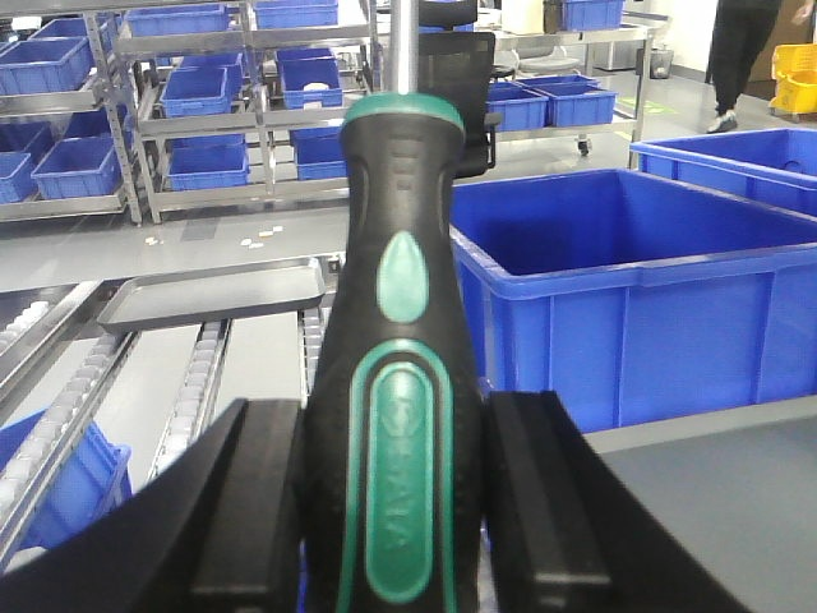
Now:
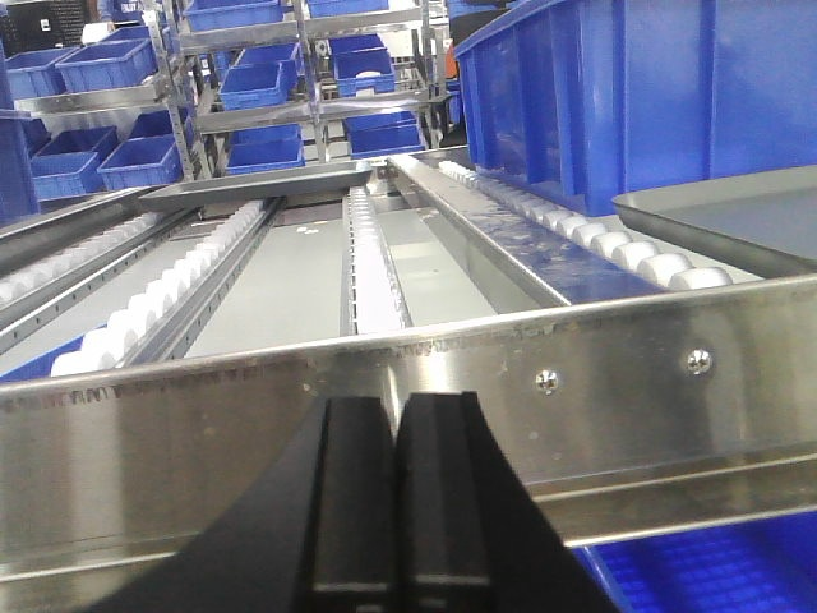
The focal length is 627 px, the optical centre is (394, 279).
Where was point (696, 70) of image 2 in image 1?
[606, 348]
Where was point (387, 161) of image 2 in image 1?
[339, 256]
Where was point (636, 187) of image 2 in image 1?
hidden
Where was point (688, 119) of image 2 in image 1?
[600, 382]
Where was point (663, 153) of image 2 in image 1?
[578, 408]
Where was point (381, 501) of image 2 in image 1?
on the gripper
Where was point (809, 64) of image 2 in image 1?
[699, 340]
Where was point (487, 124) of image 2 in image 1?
hidden
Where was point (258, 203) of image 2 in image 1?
[217, 327]
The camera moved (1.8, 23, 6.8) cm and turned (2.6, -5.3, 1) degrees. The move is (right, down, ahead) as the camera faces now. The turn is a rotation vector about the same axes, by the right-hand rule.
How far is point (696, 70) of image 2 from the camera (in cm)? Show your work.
Match in image 1: (606, 348)
Lens distortion: small
With the camera's turn undone = (606, 348) rotated by (-2.6, 5.3, -1) degrees = (676, 376)
Shift in y = 376 - 70 = 306 px
Pixels from centre = 376 - 279 = 97 px
Depth = (focal length × move down - pixels from centre × move ahead) / shift = (627 × 23 - 97 × 6.8) / 306 = (14421 - 659.6) / 306 = 13761.4 / 306 = 45.0 cm
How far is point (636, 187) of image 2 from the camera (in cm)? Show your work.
Match in image 1: hidden, so can't triangulate
Estimated depth ≈ 47.6 cm
